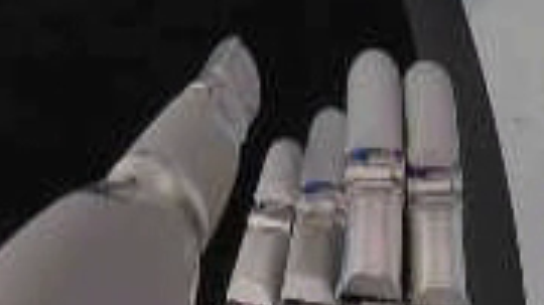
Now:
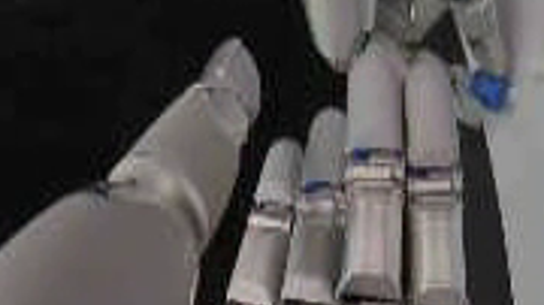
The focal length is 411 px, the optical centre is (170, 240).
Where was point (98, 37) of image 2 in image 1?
[111, 41]
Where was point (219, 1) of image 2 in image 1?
[224, 6]
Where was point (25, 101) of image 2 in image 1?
[39, 105]
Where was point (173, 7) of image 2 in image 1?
[186, 11]
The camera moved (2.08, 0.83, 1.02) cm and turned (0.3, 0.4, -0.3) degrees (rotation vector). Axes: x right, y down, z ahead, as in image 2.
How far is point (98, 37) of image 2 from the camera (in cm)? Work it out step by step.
Same point in image 1: (111, 41)
Lens distortion: too large to triangulate
Depth by eye: about 77.8 cm
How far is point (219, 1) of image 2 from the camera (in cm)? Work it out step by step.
Same point in image 1: (224, 6)
Lens distortion: too large to triangulate
Depth by eye: about 76.5 cm
